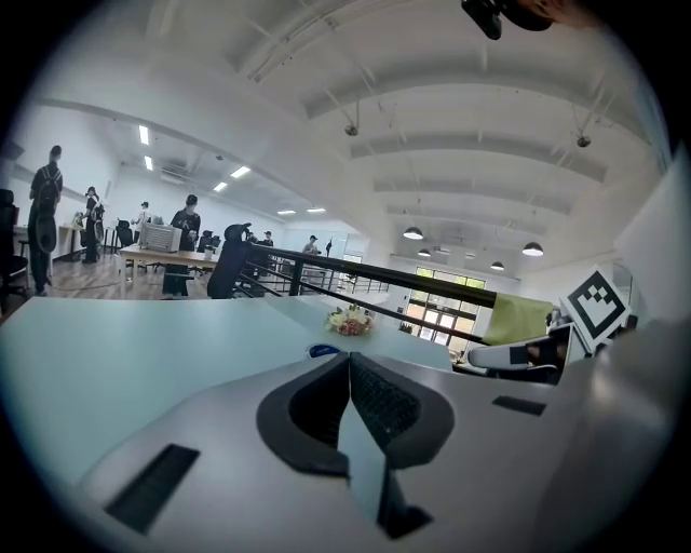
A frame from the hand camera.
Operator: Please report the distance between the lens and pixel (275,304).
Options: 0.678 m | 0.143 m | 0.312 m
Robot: 0.678 m
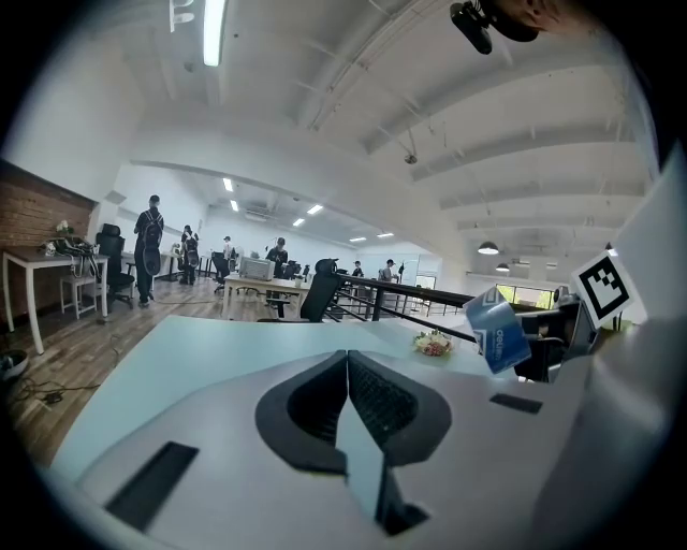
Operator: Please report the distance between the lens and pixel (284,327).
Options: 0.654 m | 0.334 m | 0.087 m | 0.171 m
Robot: 0.654 m
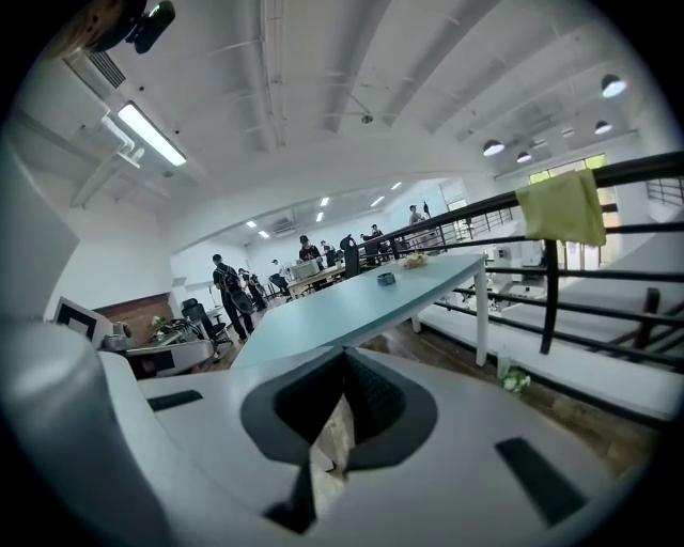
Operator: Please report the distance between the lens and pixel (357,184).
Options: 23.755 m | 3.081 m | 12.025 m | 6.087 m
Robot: 3.081 m
